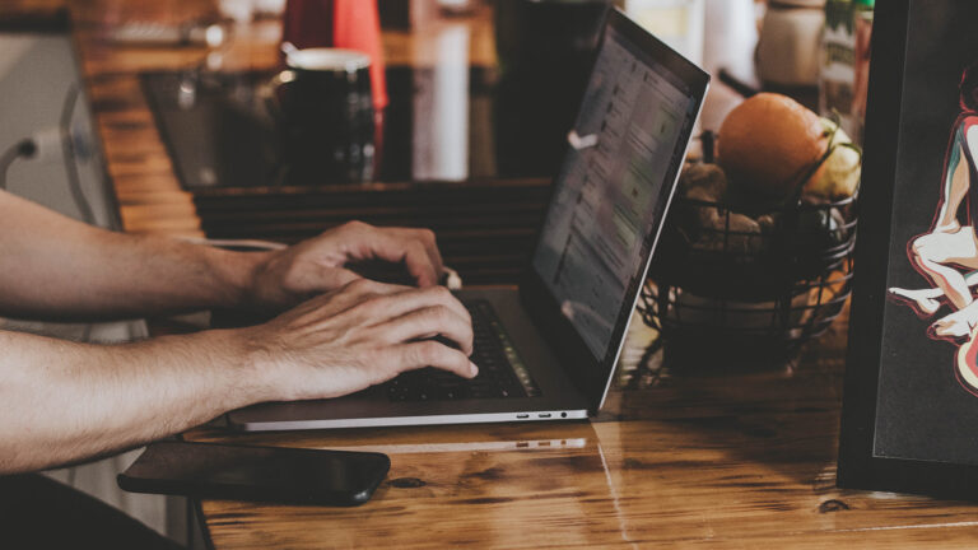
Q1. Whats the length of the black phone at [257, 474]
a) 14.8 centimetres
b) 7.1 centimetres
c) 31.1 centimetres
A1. a

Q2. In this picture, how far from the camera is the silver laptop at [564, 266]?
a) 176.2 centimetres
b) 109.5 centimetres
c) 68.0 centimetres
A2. b

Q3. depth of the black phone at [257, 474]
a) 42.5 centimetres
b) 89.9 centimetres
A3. b

